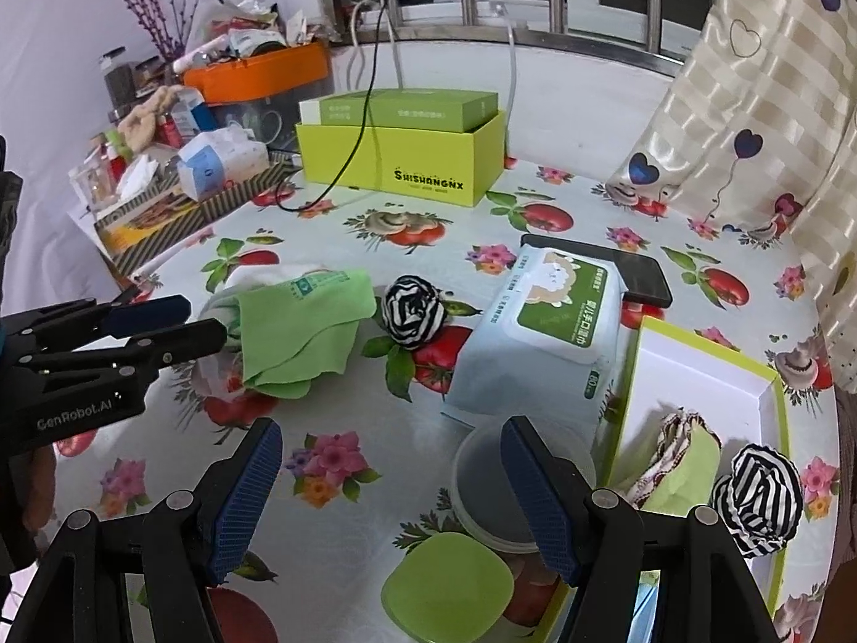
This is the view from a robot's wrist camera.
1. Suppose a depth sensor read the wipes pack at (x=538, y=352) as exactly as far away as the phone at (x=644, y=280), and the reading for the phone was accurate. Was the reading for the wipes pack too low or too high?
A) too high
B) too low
A) too high
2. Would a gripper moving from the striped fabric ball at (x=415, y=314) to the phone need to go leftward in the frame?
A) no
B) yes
A) no
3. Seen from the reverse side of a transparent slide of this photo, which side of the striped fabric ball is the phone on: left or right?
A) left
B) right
A) left
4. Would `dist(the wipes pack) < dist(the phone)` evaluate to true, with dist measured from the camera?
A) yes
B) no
A) yes
